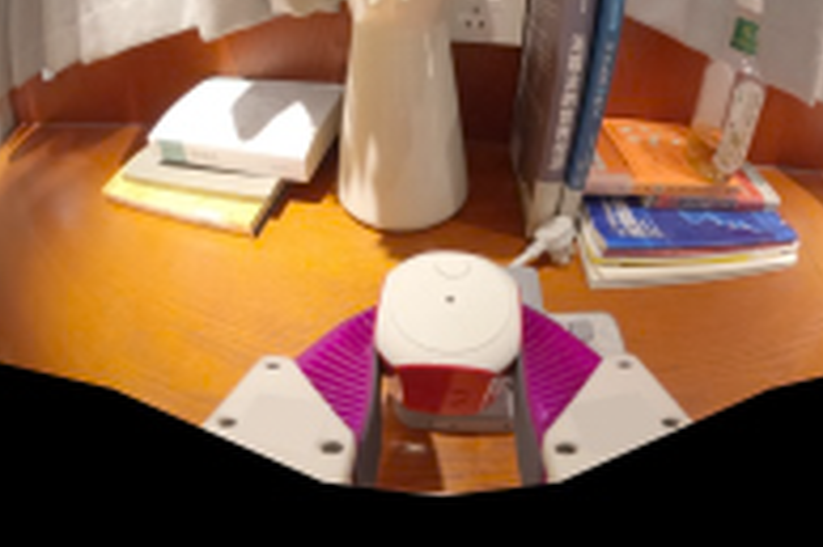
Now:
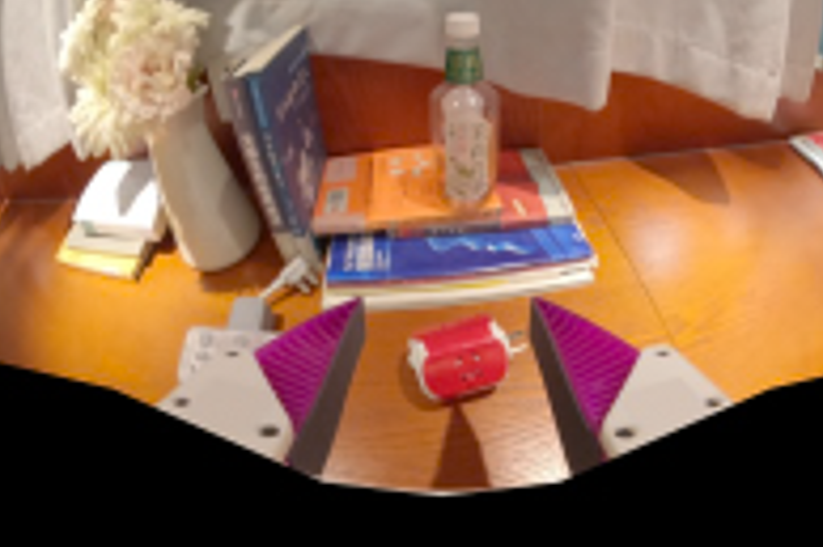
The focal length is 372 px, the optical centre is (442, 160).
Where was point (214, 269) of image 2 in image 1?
[407, 228]
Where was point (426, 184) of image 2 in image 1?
[669, 154]
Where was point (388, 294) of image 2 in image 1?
[663, 266]
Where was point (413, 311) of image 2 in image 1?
[683, 286]
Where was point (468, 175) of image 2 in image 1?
[736, 146]
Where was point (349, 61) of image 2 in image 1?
hidden
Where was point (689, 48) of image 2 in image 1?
out of view
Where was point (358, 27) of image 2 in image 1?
out of view
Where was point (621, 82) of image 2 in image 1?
[787, 95]
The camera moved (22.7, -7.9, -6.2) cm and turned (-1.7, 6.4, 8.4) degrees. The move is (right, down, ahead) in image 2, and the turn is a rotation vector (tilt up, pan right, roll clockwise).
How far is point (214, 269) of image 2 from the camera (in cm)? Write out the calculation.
In image 1: (407, 228)
Lens distortion: too large to triangulate
Depth ≈ 38.6 cm
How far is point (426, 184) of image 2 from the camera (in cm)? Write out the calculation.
In image 1: (669, 154)
Lens distortion: too large to triangulate
Depth ≈ 44.5 cm
